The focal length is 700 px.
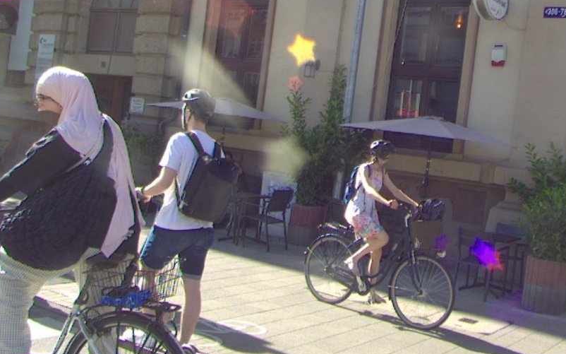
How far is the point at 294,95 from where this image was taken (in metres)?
12.5

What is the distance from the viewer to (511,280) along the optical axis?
31.0ft

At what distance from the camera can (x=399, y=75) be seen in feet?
37.2

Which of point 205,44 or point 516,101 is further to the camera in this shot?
point 205,44

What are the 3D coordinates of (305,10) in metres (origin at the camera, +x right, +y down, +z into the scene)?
(0.42, -2.87, 12.45)

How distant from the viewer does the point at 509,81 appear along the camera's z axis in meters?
9.99

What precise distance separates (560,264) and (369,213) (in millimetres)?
2456

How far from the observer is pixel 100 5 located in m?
16.8

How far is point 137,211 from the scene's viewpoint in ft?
11.3

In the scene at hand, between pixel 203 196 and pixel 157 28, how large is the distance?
34.3 ft

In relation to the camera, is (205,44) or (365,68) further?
(205,44)

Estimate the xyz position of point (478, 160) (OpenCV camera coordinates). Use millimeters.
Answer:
(2956, -243, 10242)

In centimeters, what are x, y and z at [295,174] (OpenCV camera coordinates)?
(23, -4, 1122)

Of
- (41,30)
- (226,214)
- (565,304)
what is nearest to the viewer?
(226,214)

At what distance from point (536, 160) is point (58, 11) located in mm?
11738

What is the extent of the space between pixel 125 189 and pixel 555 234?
6.17 m

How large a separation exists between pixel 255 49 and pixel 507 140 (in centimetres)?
693

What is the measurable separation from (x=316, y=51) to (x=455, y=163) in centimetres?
330

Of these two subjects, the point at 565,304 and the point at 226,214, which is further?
the point at 565,304

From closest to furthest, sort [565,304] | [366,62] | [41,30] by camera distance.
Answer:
[565,304], [366,62], [41,30]

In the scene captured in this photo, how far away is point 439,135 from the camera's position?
9.35 m

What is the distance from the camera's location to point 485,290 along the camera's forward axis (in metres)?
8.89

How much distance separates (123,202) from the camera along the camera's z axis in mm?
3362
